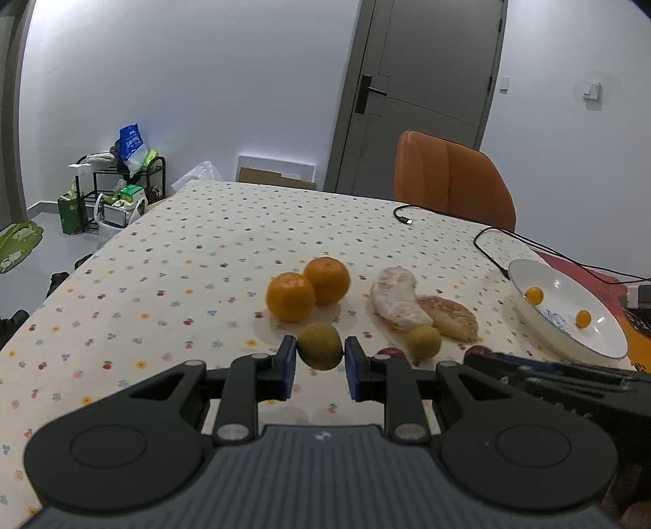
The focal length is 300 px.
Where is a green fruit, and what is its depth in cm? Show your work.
Position in the image: (319, 345)
Endpoints: (314, 322), (324, 371)
Span in pixels = √((324 - 314)² + (371 - 322)²) = 50 px
Physical span ≈ 2.4 cm
Depth = focal length · physical span / span in pixels = 300 · 2.4 / 50 = 14.4 cm
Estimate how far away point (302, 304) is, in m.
0.227
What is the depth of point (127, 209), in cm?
130.9
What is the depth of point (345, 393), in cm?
18.7
